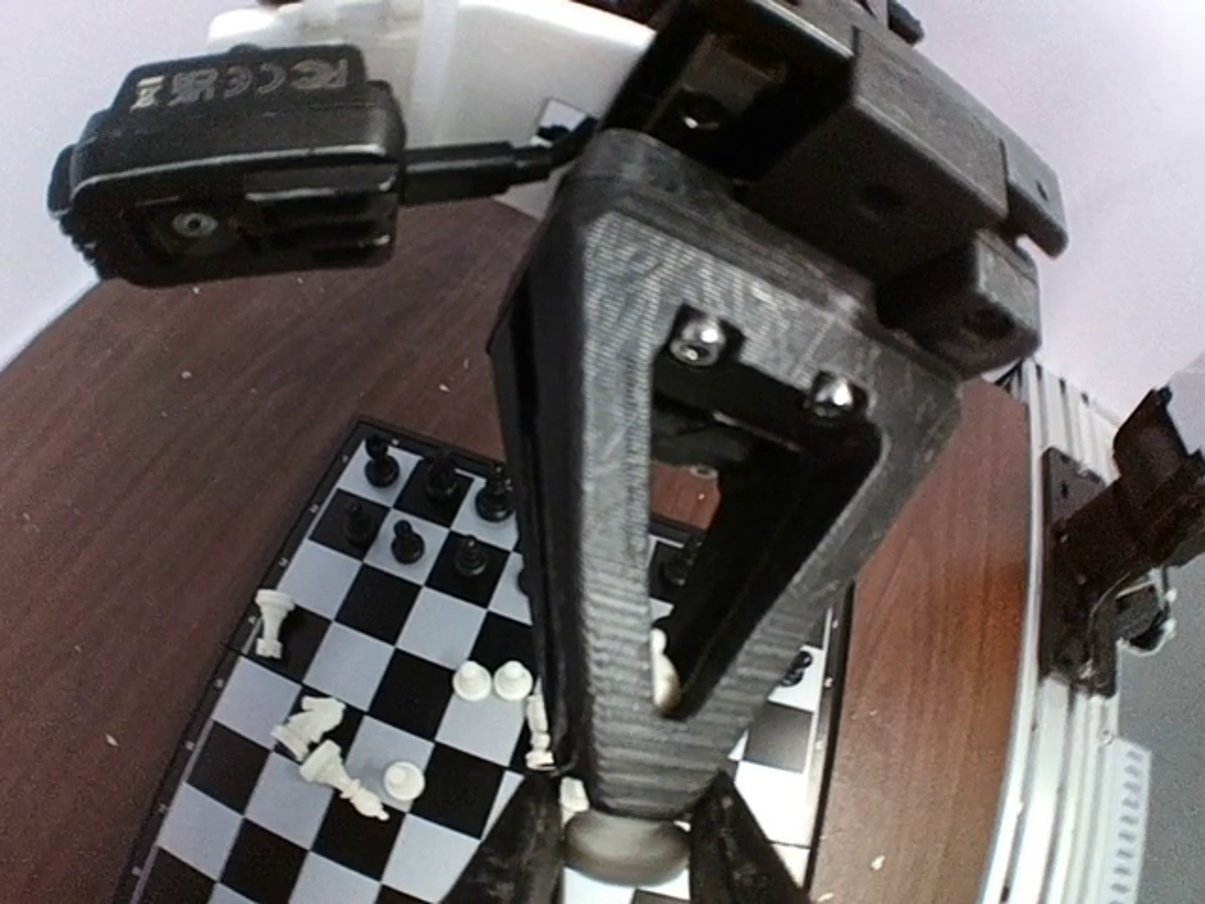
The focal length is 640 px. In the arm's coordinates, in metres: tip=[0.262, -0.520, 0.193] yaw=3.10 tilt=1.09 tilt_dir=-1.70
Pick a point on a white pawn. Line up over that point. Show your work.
White pawn: pixel (273, 603)
Spot straight below the gripper: (626, 798)
Error right in the picture ≈ -0.129 m
Error up in the picture ≈ 0.085 m
Picture right, in the arm's axes = (cos(yaw), sin(yaw)) = (cos(3.10), sin(3.10)) = (-0.999, 0.042)
Picture up, in the arm's axes = (-sin(yaw), cos(yaw)) = (-0.042, -0.999)
Move = error right * picture right + error up * picture up = -0.129 * (-0.999, 0.042) + 0.085 * (-0.042, -0.999) = (0.125, -0.090) m
Goal = tip + move = (0.262, -0.520) + (0.125, -0.090) = (0.387, -0.610) m
Distance to move = sqrt(0.125^2 + (-0.090)^2) = 0.154 m
Lined up to begin with (within 0.02 m)? 0.154 >= 0.02, so no
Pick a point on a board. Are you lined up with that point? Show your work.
Board: pixel (379, 631)
Spot straight below the gripper: (626, 798)
Error right in the picture ≈ -0.084 m
Error up in the picture ≈ 0.086 m
Picture right, in the arm's axes = (cos(yaw), sin(yaw)) = (cos(3.10), sin(3.10)) = (-0.999, 0.042)
Picture up, in the arm's axes = (-sin(yaw), cos(yaw)) = (-0.042, -0.999)
Move = error right * picture right + error up * picture up = -0.084 * (-0.999, 0.042) + 0.086 * (-0.042, -0.999) = (0.080, -0.089) m
Goal = tip + move = (0.262, -0.520) + (0.080, -0.089) = (0.342, -0.609) m
Distance to move = sqrt(0.080^2 + (-0.089)^2) = 0.120 m
Lined up (within 0.02 m)? 0.120 >= 0.02, so no
